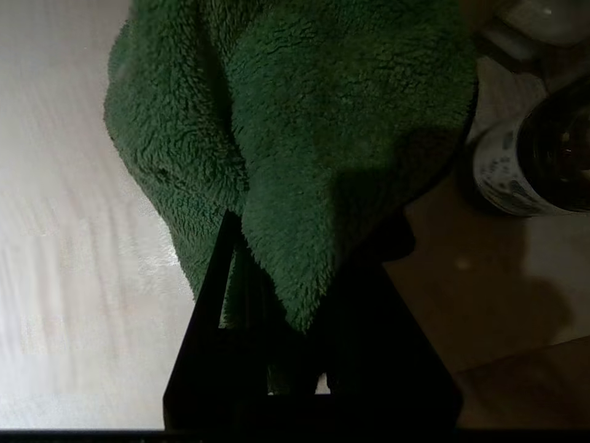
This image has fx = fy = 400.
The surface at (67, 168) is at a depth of 12.5 inches.
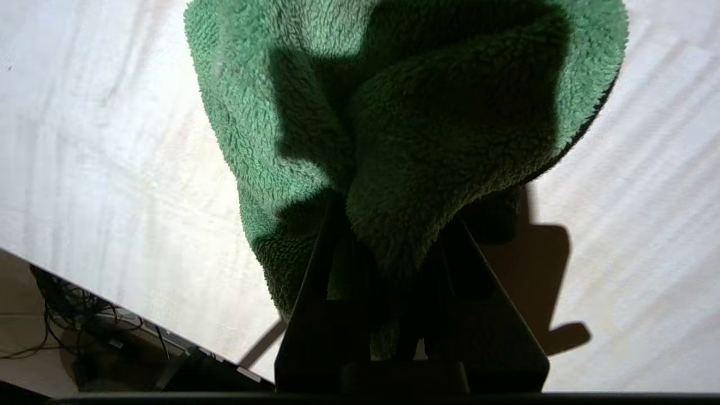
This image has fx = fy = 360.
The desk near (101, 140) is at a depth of 6.1 inches.
